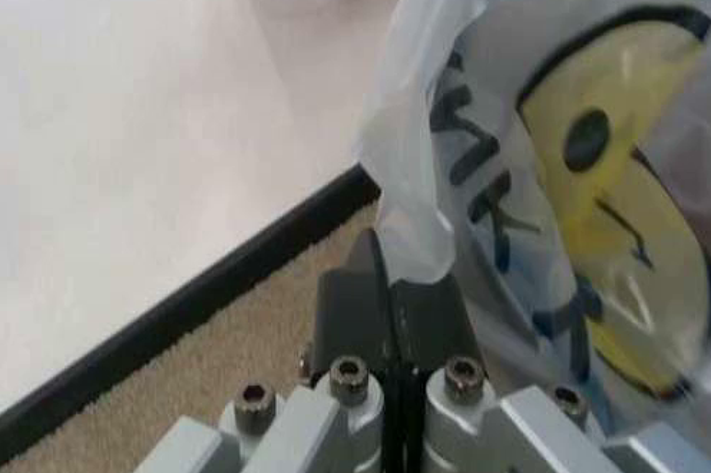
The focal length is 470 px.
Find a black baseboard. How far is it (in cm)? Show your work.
Location: (168, 326)
Edges: (109, 338), (132, 371)
Span in pixels = sqrt((132 - 109)**2 + (371 - 338)**2) = 40 px
Physical span ~ 4.0 cm
Depth = focal length * physical span / span in pixels = 470 * 4.0 / 40 = 47.0 cm
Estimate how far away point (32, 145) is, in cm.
33.7
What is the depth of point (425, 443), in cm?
9.8
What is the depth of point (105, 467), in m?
0.459
